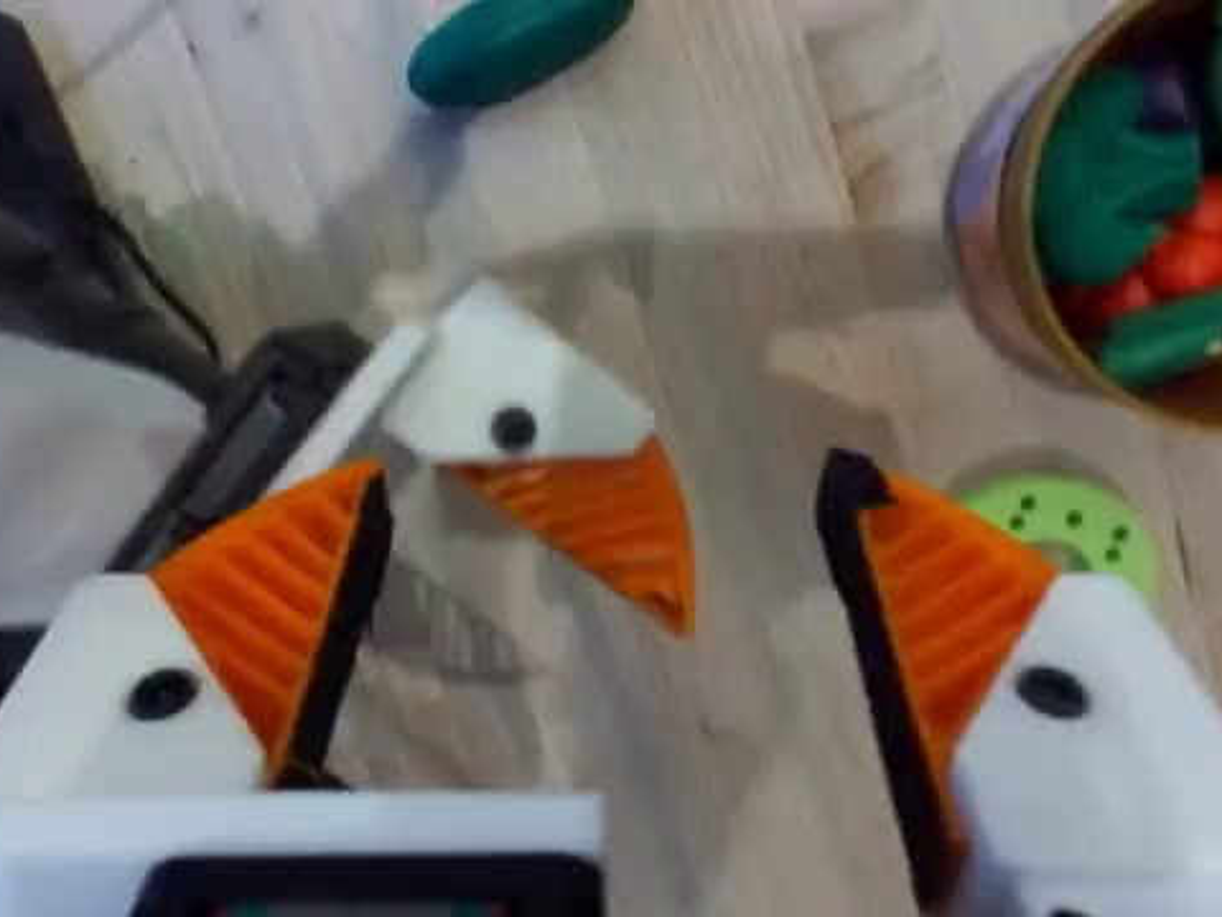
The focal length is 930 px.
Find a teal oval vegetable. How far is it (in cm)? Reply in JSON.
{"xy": [507, 42], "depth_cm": 33.1}
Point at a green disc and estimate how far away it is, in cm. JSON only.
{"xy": [1057, 510], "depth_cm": 36.2}
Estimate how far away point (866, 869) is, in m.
0.42
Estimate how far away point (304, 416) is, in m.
0.20
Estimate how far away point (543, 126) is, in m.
0.36
